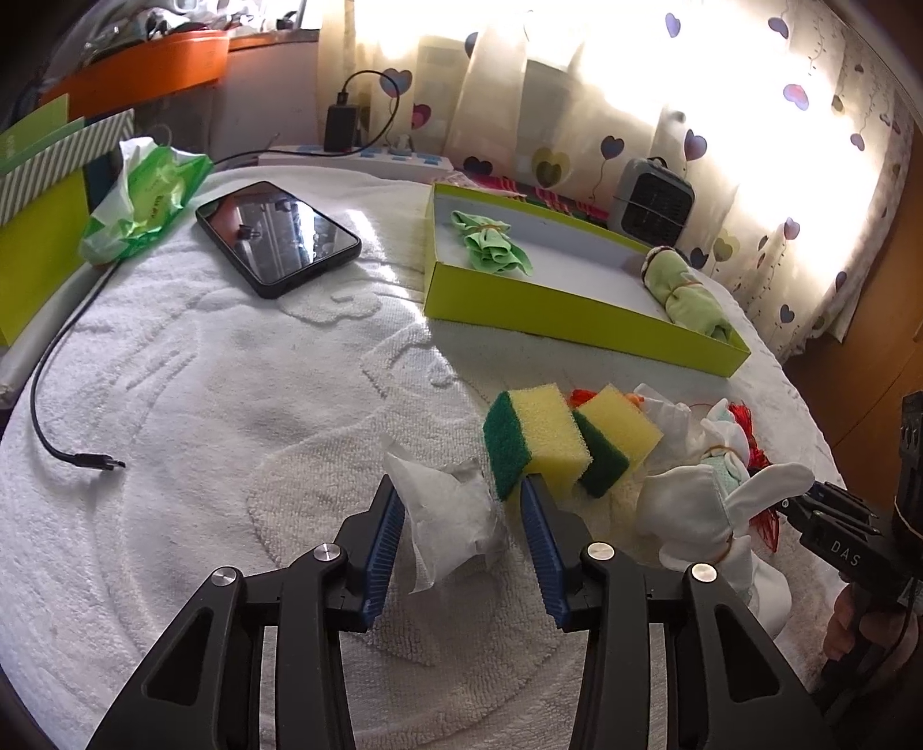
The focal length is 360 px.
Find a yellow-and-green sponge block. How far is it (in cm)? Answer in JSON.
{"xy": [530, 428], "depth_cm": 12.5}
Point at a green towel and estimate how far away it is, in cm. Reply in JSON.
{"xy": [491, 254], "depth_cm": 21.6}
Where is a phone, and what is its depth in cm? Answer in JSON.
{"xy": [270, 235], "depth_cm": 19.9}
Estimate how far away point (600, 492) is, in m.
0.14
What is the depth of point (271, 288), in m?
0.17
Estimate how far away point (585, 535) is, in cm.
8.3
